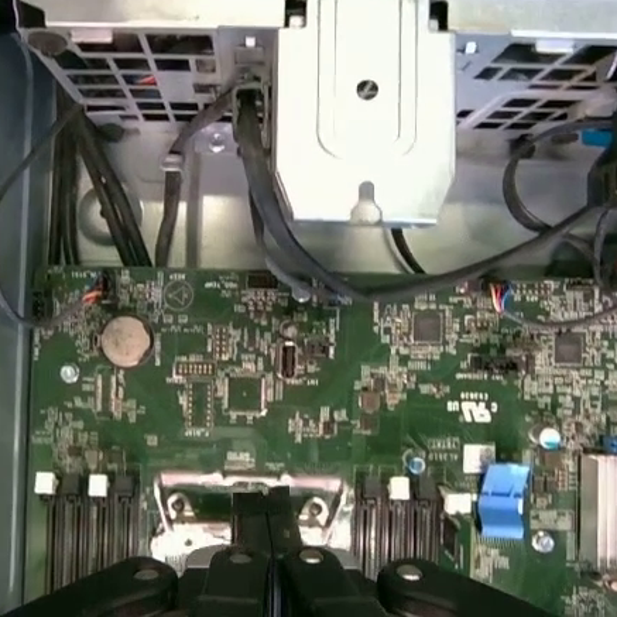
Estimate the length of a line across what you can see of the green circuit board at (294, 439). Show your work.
Actual size ≈ 23.0 cm
Edge pixels: (28, 430), (590, 450)
Apparent size = √((590 - 28)² + (450 - 430)²) = 562 px
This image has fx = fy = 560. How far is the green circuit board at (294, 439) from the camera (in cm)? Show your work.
Depth = focal length · actual size / apparent size = 560 · 23.0 / 562 = 22.9 cm
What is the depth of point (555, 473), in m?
0.226
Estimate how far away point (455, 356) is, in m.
0.228
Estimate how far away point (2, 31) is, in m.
0.195
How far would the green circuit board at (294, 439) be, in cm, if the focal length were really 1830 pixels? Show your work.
Depth = focal length · actual size / apparent size = 1830 · 23.0 / 562 = 74.9 cm
